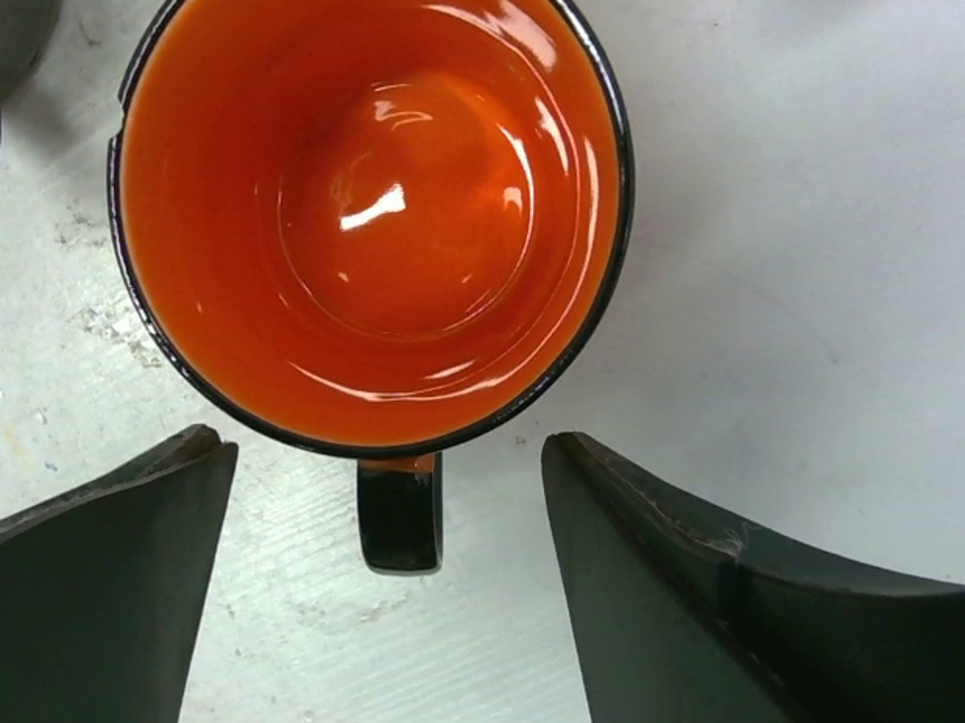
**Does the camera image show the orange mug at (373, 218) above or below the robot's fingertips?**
Above.

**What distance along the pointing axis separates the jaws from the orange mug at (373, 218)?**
Roughly 0.066 meters.

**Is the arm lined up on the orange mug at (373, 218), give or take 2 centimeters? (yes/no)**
Yes

